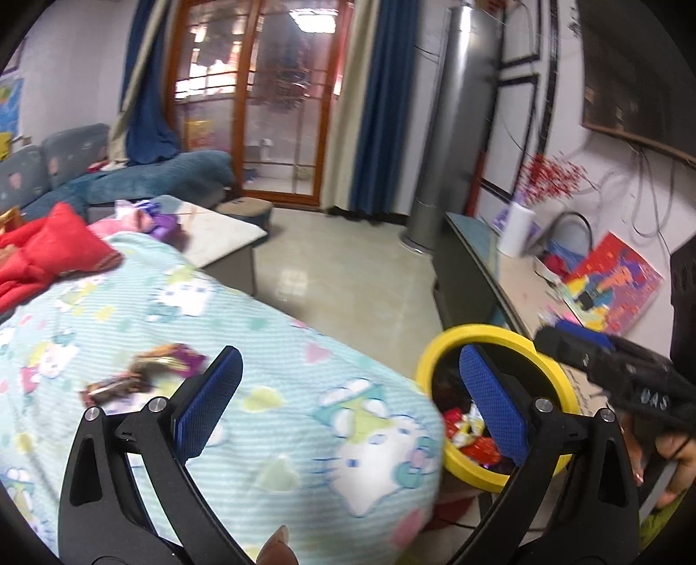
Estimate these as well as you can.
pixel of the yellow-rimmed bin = x=435, y=361
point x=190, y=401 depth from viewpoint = 6.8 cm
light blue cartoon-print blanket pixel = x=270, y=348
